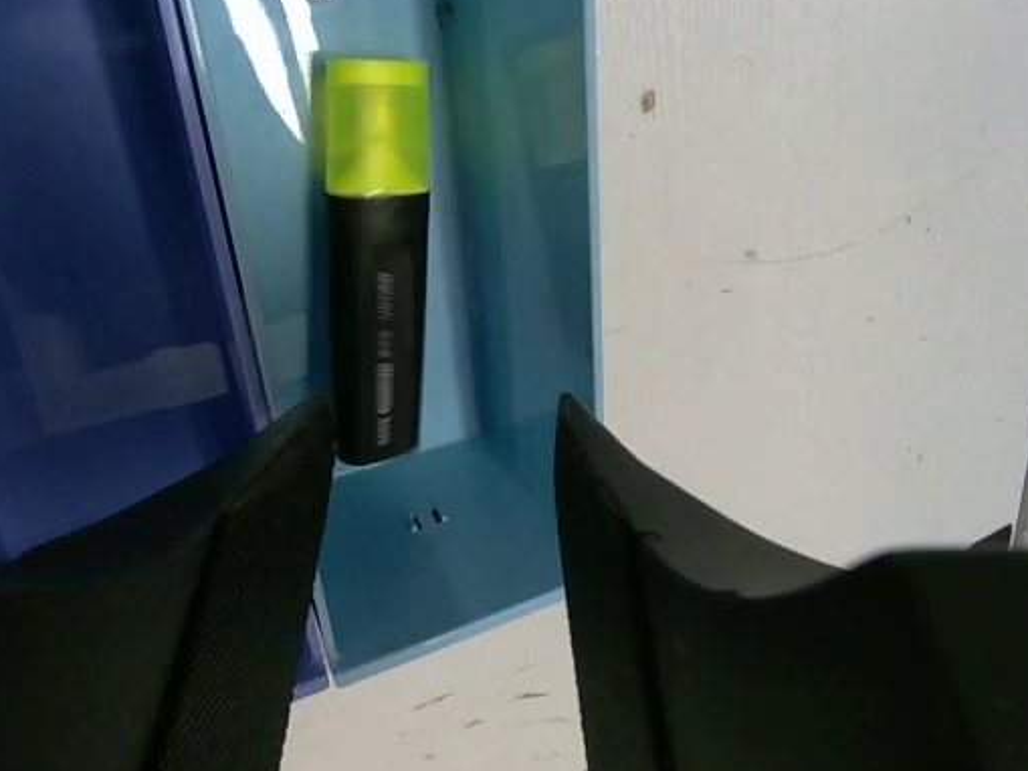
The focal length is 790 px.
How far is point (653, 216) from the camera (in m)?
0.258
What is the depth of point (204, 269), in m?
0.202
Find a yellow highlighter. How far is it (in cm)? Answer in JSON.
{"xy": [378, 97], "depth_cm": 19.1}
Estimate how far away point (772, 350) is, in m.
0.302
